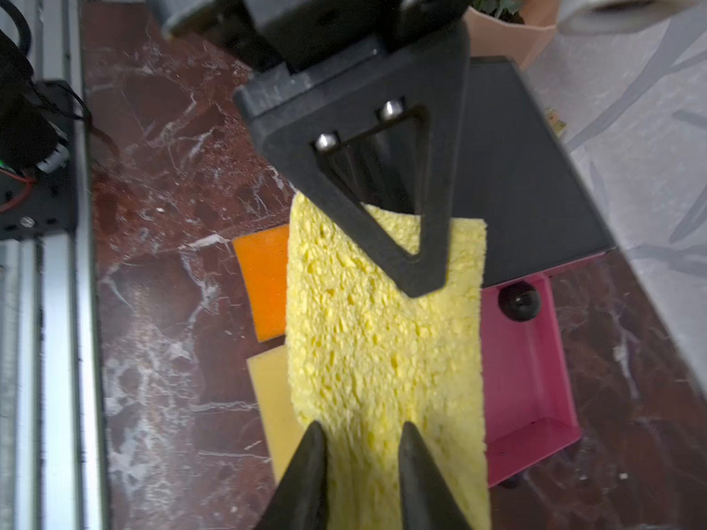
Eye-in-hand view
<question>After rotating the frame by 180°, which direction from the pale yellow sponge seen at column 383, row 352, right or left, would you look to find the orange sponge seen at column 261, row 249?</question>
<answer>right</answer>
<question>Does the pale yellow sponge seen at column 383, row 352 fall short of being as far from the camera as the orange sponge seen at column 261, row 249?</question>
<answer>yes</answer>
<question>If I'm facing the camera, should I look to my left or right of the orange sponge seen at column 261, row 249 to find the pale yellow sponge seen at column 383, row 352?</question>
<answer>left</answer>
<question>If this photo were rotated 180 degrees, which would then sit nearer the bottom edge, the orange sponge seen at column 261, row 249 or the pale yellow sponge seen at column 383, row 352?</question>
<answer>the orange sponge</answer>
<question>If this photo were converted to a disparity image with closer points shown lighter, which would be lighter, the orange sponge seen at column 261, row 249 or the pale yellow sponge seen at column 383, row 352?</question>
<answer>the pale yellow sponge</answer>
